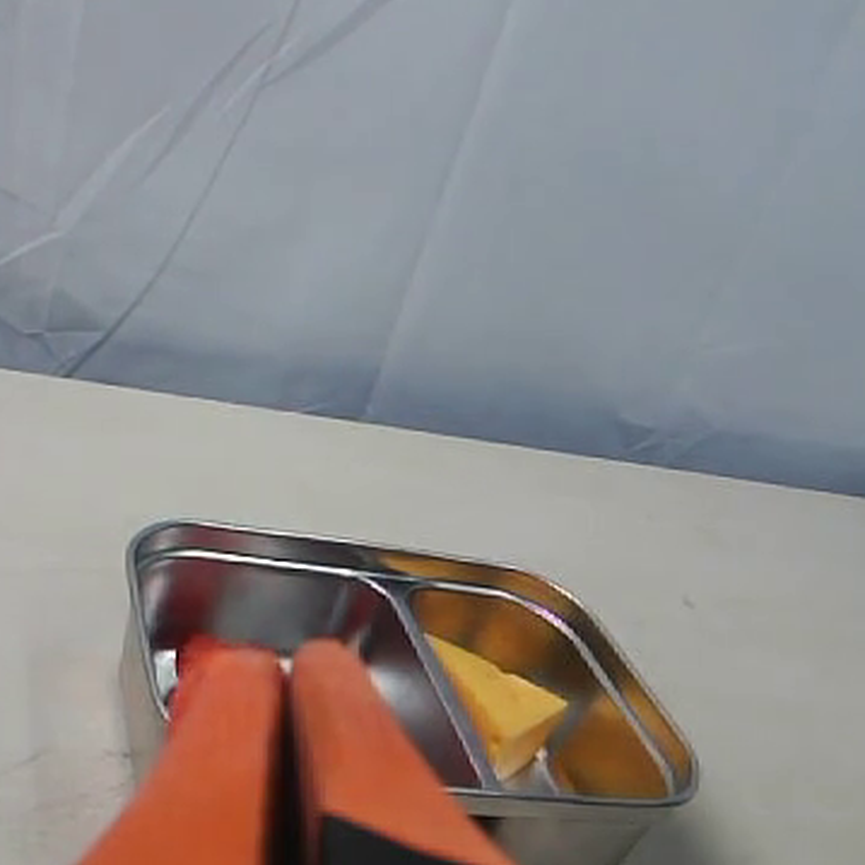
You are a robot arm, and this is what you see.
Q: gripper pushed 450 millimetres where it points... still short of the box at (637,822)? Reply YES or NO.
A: NO
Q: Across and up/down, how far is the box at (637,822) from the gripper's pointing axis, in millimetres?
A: right: 133 millimetres, down: 221 millimetres
